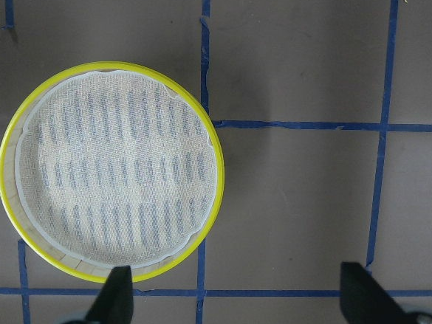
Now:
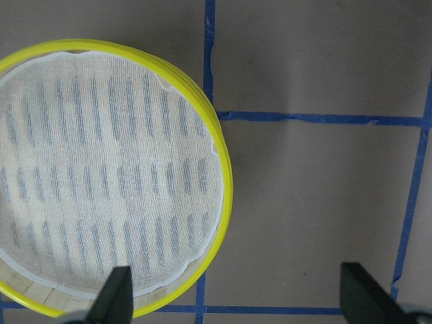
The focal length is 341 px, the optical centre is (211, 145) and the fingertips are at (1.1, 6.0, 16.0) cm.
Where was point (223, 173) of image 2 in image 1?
[217, 163]
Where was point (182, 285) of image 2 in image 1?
[186, 251]
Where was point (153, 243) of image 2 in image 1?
[162, 222]
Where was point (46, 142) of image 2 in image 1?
[79, 140]
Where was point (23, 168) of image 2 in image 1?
[60, 162]
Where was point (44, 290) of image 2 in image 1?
[75, 260]
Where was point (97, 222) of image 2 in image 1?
[117, 205]
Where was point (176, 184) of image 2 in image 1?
[180, 173]
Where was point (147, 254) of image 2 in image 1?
[157, 232]
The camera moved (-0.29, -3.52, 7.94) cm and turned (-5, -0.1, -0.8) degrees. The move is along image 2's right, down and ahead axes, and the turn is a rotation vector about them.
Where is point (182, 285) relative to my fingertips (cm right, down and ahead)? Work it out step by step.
In image 1: (186, 251)
Lens distortion: small
Without the rotation = (186, 251) rotated by (5, 0.1, 0.8) degrees = (186, 219)
Parallax in y = 219 - 285 = -66 px
Pixels from centre = 219 - 145 = 74 px
Depth = (focal length × move down - pixels from centre × move ahead) / parallax = (341 × (-3.52) - 74 × 7.94) / (-66) = (-1200.32 - 587.56) / (-66) = -1787.88 / (-66) = 27.1 cm
Right of the camera = (x - centre x) × depth / focal length = (182 - 211) × 27.1 / 341 = -2.3 cm
Down from the camera = (y - centre y) × depth / focal length = (285 - 145) × 27.1 / 341 = 11.1 cm
From the fingertips = (right, down, depth) - fingertips = (-2.3, 11.1, 27.1) - (1.1, 6.0, 16.0) = (-3.4, 5.1, 11.1) cm
Between the fingers? no
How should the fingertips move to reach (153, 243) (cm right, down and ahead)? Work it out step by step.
In image 1: (162, 222)
Lens distortion: small
Without the rotation = (162, 222) rotated by (5, 0.1, 0.8) degrees = (163, 191)
Parallax in y = 191 - 243 = -52 px
Pixels from centre = 191 - 145 = 46 px
Depth = (focal length × move down - pixels from centre × move ahead) / parallax = (341 × (-3.52) - 46 × 7.94) / (-52) = (-1200.32 - 365.24) / (-52) = -1565.56 / (-52) = 30.1 cm
Right of the camera = (x - centre x) × depth / focal length = (153 - 211) × 30.1 / 341 = -5.1 cm
Down from the camera = (y - centre y) × depth / focal length = (243 - 145) × 30.1 / 341 = 8.7 cm
From the fingertips = (right, down, depth) - fingertips = (-5.1, 8.7, 30.1) - (1.1, 6.0, 16.0) = (-6.2, 2.7, 14.1) cm
Between the fingers? no
